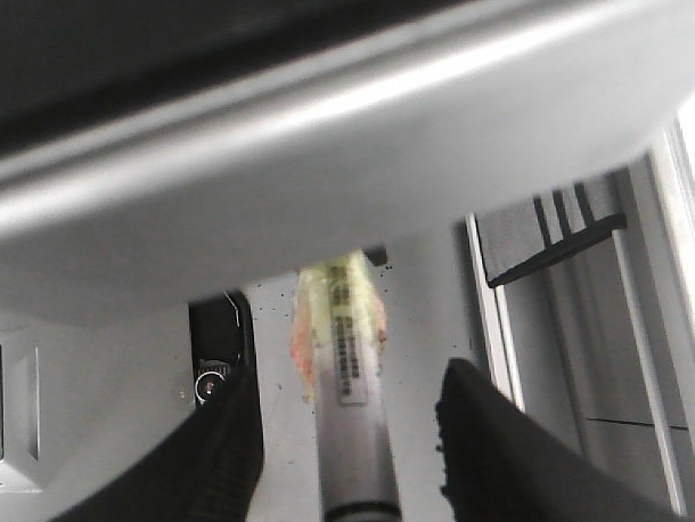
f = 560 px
Between the spot at pixel column 678, row 443 and the spot at pixel column 692, row 42, the one that comes first in depth is the spot at pixel column 692, row 42.
The spot at pixel column 503, row 345 sits 0.687 meters from the camera.
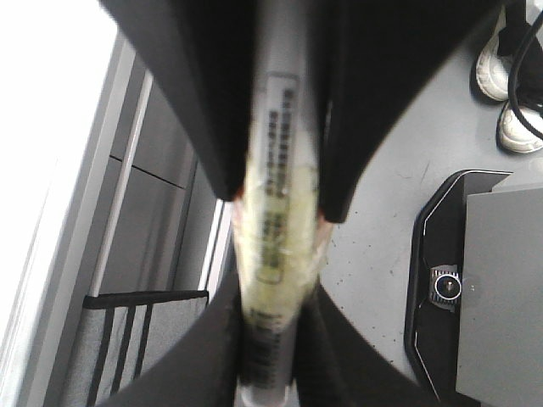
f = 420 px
Between the spot at pixel column 186, row 260 and the spot at pixel column 257, row 108, the one that comes first in depth is the spot at pixel column 257, row 108.
The spot at pixel column 234, row 322 sits 0.086 meters from the camera.
